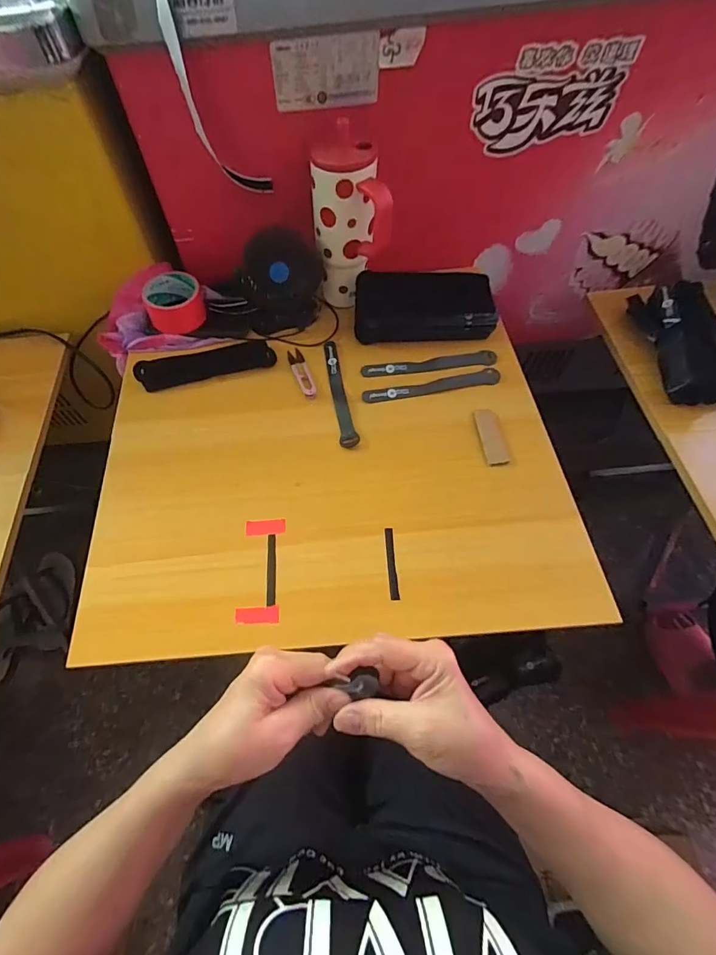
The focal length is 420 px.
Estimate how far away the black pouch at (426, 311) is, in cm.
62.6
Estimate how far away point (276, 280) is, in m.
0.600
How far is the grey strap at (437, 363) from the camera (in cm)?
62.0
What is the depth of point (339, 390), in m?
0.600
